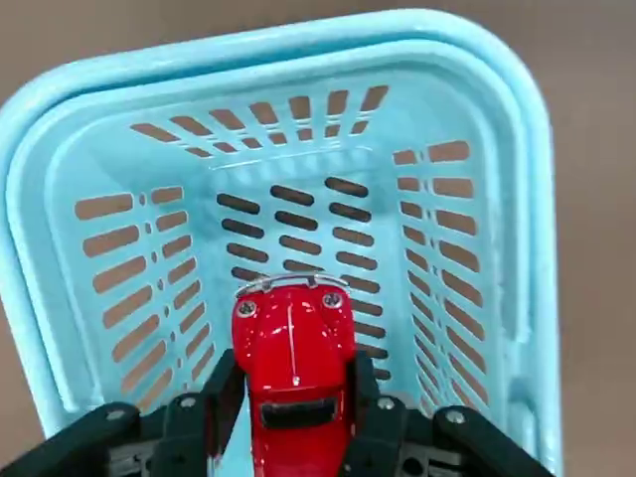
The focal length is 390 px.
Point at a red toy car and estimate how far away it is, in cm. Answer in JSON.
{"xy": [292, 328], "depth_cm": 12.9}
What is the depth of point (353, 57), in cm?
14.8
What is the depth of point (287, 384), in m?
0.121
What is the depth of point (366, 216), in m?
0.335
